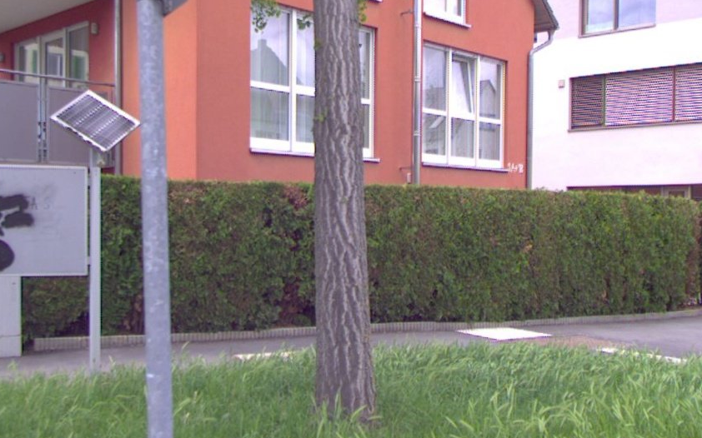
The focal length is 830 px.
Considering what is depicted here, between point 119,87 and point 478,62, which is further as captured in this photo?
point 478,62

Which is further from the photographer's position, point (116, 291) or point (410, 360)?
point (116, 291)

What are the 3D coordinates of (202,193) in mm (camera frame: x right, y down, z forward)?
(-1738, -282, 9580)

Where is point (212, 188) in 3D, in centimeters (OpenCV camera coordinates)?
(-163, -34, 965)

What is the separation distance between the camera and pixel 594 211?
1207cm

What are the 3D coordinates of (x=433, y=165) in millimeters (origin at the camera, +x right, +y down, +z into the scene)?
(1572, -980, 15865)

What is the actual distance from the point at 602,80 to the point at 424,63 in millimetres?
13171

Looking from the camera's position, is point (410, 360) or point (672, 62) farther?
point (672, 62)

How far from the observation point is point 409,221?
10646mm

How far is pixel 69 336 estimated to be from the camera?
9.01 meters

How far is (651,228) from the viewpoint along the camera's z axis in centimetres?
1273

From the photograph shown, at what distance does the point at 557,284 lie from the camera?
1179 centimetres

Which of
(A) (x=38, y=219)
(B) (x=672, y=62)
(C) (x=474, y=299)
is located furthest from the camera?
(B) (x=672, y=62)

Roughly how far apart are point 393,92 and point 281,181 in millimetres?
3153

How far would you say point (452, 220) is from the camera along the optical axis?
35.9 feet

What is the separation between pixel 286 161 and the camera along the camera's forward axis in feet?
42.7

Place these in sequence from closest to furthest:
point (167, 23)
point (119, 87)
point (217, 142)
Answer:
point (167, 23), point (217, 142), point (119, 87)

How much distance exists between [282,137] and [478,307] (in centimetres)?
415

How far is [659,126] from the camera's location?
26.0 metres

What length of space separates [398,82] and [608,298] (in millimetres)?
5262

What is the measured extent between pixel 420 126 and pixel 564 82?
1402 cm

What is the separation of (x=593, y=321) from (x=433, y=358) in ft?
19.9

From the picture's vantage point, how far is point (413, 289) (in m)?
10.7
